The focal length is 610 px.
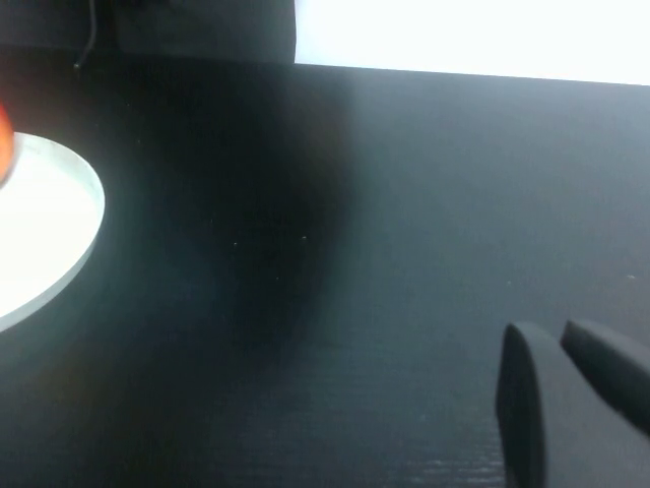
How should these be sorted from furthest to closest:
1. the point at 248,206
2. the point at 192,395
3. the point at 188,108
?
the point at 188,108 → the point at 248,206 → the point at 192,395

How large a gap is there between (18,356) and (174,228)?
12.2 centimetres

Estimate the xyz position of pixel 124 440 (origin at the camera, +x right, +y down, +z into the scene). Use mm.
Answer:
(-89, 83, 279)

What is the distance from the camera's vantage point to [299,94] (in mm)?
547

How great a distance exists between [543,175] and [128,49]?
0.41m

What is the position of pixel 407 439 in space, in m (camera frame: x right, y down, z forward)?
(0.039, 0.085, 0.288)

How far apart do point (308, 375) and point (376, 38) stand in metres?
0.42

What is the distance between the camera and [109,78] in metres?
0.55

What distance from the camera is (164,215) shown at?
1.327 feet

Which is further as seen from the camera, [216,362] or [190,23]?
[190,23]

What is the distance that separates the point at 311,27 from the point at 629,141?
311mm

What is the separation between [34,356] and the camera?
1.025ft

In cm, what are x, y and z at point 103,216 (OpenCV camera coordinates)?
(-14.2, -2.7, 40.1)

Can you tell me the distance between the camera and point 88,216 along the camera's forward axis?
1.255 feet

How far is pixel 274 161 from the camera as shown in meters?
0.46

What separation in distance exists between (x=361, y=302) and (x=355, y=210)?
0.290 feet

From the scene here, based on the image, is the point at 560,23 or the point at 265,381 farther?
the point at 560,23

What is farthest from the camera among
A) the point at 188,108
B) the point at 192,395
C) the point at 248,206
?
the point at 188,108

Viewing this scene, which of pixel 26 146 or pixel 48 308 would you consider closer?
pixel 48 308

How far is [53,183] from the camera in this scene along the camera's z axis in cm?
41.0

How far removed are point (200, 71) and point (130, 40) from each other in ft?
0.30

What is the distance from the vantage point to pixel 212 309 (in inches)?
13.50

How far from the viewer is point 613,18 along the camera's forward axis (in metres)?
0.61
